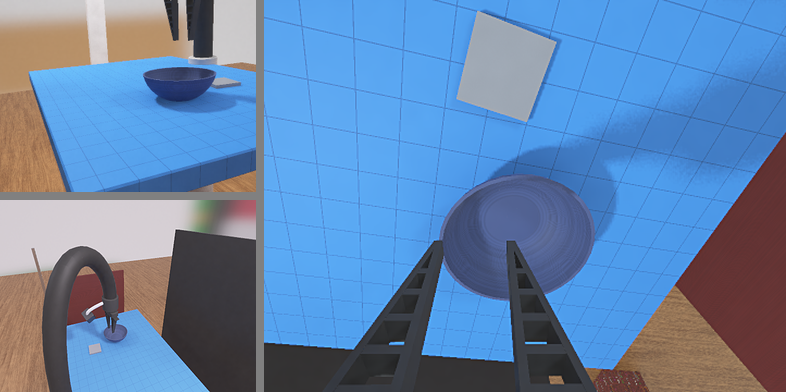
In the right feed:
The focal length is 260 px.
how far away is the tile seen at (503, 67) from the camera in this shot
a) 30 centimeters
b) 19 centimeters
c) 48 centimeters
b)

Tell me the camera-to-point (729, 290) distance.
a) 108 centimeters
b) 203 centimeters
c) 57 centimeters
c)

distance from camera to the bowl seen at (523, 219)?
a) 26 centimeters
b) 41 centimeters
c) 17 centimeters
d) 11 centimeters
a)

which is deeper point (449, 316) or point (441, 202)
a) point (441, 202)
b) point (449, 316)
b)

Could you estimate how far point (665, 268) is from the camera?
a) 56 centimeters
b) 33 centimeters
b)

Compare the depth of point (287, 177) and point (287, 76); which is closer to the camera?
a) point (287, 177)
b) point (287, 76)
b)

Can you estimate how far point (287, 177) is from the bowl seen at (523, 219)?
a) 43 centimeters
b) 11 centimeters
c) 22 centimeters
c)

